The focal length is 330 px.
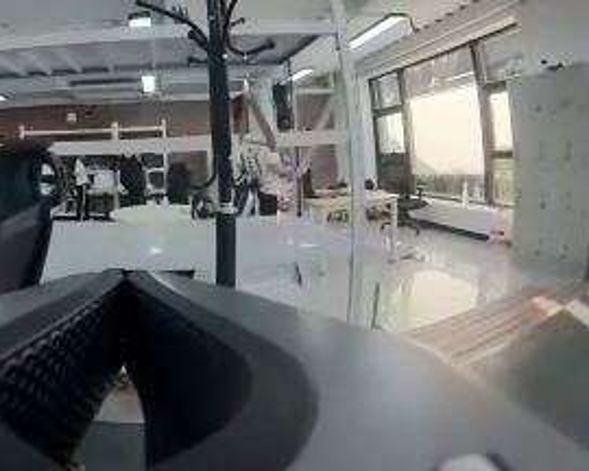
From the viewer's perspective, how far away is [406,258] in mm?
4163

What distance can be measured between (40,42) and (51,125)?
3937 mm

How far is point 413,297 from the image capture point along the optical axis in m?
3.182

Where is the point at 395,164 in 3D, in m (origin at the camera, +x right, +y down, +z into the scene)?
(1.602, -1.011, 5.475)

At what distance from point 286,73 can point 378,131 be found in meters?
4.135

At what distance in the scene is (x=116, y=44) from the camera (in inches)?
39.15

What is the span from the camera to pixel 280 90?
47.09 inches

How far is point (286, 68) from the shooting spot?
1685 millimetres

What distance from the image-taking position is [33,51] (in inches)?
32.20

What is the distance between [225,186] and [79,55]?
0.969 meters

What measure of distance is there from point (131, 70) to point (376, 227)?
448.2 cm

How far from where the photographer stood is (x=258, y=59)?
1574mm

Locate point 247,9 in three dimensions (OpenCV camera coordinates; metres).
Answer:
(-0.298, -2.186, 2.823)

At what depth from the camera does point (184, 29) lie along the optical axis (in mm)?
949

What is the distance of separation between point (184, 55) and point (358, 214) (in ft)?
3.327

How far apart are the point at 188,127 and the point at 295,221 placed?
3.695 meters

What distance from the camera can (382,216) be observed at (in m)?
5.702

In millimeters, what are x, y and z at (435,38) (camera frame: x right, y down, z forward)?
(2071, -2357, 4152)
